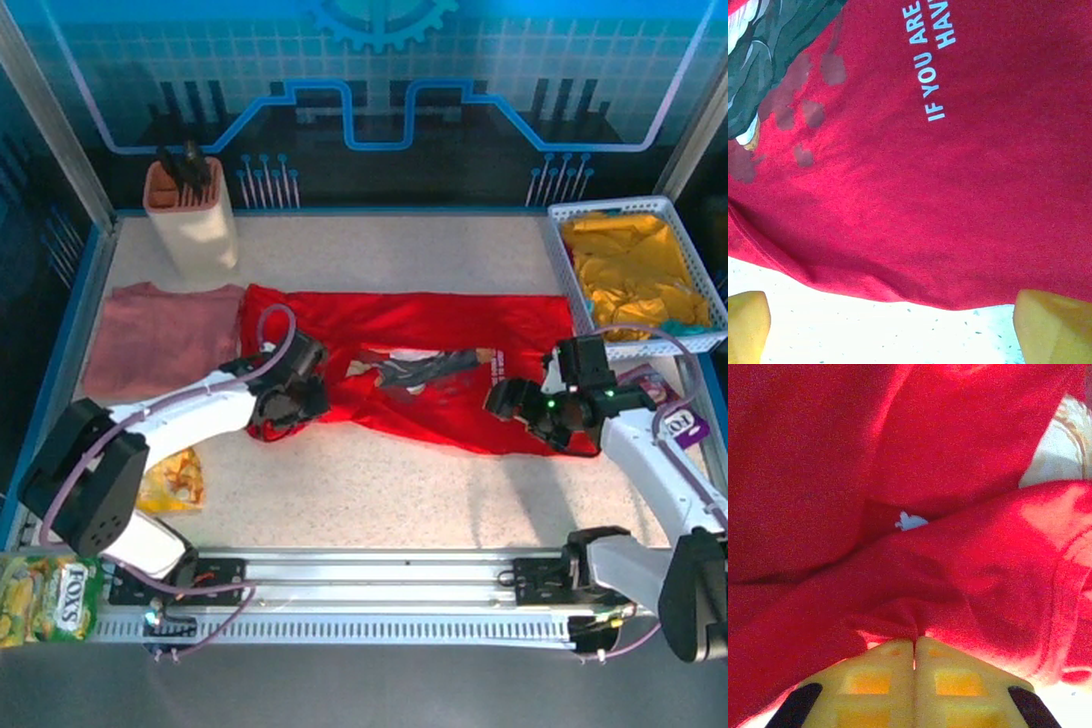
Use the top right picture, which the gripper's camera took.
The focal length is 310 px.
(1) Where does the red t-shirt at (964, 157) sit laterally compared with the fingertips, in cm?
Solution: 3.6 cm to the right
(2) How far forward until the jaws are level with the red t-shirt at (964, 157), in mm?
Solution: approx. 73 mm
